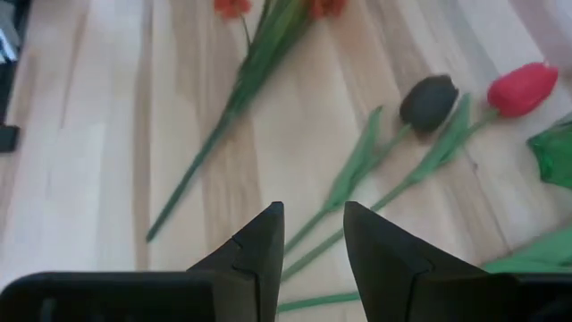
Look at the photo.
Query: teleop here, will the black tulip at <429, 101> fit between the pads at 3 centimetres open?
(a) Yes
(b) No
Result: (b)
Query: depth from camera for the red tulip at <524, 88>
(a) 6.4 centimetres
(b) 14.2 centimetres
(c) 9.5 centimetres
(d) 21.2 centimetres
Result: (d)
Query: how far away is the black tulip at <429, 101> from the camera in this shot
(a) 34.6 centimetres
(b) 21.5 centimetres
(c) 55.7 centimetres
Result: (b)
